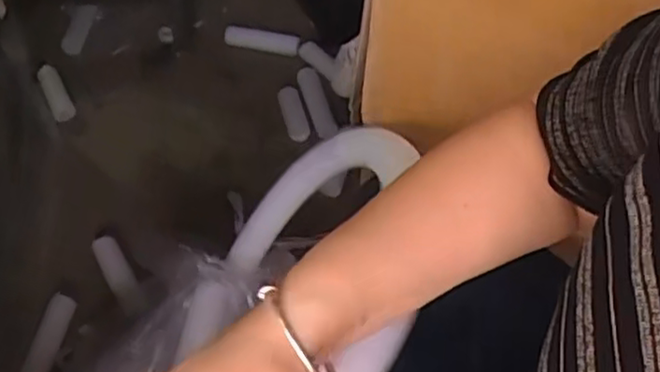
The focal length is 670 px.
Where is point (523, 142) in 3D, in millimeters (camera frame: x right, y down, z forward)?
(104, -23, 360)

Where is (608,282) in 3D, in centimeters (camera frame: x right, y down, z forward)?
(10.2, 3.6, 24.8)

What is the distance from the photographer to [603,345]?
246 millimetres

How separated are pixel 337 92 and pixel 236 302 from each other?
1.888ft

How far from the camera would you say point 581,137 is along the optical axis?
0.323 meters

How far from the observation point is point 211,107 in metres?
1.384

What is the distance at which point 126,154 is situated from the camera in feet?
4.460

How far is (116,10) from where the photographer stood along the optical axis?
1.482m

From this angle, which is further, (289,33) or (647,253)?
(289,33)

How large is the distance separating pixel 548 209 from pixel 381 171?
0.386m

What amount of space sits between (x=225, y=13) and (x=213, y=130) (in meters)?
0.369

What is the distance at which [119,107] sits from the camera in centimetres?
135.2

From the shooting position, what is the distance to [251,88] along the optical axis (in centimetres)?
140.2

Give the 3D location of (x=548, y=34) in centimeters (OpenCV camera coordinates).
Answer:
(18.2, -12.7, 56.3)

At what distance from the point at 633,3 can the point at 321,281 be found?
347 millimetres

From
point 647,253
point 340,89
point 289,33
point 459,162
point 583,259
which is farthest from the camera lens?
point 289,33

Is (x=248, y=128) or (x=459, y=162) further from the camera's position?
(x=248, y=128)

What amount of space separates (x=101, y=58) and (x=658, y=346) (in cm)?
143.3

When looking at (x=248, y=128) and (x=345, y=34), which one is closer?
(x=345, y=34)

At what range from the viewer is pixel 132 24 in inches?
58.87

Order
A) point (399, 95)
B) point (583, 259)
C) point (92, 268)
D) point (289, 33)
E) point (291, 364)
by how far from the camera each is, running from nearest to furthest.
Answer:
point (583, 259)
point (291, 364)
point (399, 95)
point (92, 268)
point (289, 33)

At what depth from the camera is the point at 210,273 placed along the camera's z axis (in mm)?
879

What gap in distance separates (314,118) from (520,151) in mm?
1059
